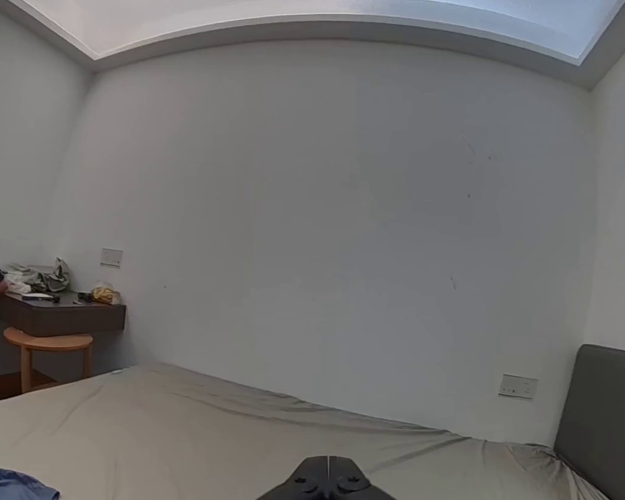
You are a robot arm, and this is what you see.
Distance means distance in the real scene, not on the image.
- the spot at pixel (289,400) to the spot at pixel (53,333) straight line: 3.7 feet
- the spot at pixel (454,348) depth value: 4.3 feet
- the spot at pixel (378,213) z-depth: 4.9 feet
- the spot at pixel (244,166) observed depth: 5.5 feet
- the spot at pixel (554,389) camera distance: 3.8 feet
- the spot at pixel (53,333) observed depth: 4.0 feet
- the spot at pixel (217,382) z-depth: 4.8 feet
